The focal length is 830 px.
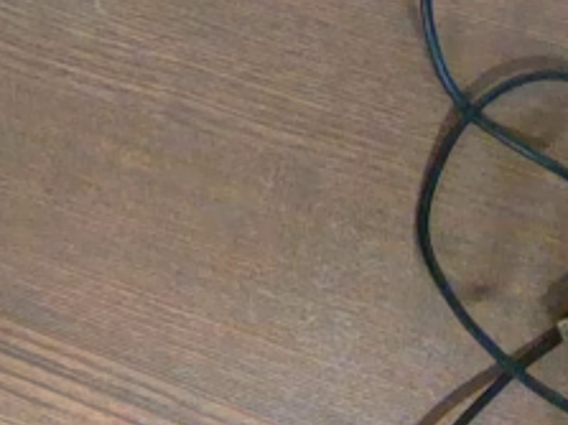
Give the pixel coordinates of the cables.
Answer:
[559,230]

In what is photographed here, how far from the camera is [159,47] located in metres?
0.469

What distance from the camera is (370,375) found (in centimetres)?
46.7

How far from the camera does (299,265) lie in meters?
0.467

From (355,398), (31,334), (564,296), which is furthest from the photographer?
(564,296)

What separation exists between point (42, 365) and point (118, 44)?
0.607 ft

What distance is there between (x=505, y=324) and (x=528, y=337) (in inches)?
0.54

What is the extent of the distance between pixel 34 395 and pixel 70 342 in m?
0.035

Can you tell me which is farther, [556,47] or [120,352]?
[556,47]

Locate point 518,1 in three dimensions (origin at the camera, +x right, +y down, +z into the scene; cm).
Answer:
(12.4, -11.7, 51.3)

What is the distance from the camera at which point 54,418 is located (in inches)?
16.90

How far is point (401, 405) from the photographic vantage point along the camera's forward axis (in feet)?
1.535

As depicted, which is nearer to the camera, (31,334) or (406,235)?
(31,334)

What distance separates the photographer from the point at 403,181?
48.6 cm

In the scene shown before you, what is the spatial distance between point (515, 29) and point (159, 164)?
0.212m

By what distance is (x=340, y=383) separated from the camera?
46.3cm

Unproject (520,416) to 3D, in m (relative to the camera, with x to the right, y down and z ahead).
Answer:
(0.121, 0.109, 0.480)

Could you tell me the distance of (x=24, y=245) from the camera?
439 millimetres
